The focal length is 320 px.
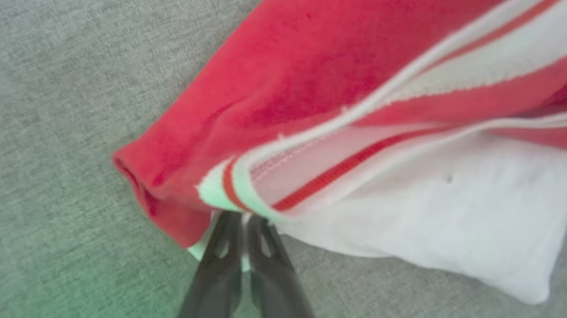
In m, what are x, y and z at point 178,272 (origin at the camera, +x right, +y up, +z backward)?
(-0.031, -0.034, -0.092)

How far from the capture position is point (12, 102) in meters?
0.09

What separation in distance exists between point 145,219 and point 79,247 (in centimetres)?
2.1

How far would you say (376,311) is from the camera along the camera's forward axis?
0.342ft

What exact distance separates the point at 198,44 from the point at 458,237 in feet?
0.33

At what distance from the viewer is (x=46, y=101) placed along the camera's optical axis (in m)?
0.09

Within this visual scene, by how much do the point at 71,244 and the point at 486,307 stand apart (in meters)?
0.14

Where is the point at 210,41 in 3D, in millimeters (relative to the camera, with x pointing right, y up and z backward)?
(-24, 39, -104)

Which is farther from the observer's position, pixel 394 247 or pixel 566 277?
pixel 566 277

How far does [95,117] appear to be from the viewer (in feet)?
0.31

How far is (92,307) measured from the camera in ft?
0.28

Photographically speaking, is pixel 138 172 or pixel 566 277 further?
pixel 566 277

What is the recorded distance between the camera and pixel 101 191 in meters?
0.09

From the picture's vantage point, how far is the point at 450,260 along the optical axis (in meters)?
0.10

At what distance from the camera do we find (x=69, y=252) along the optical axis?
0.285ft

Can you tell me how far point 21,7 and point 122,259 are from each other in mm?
91
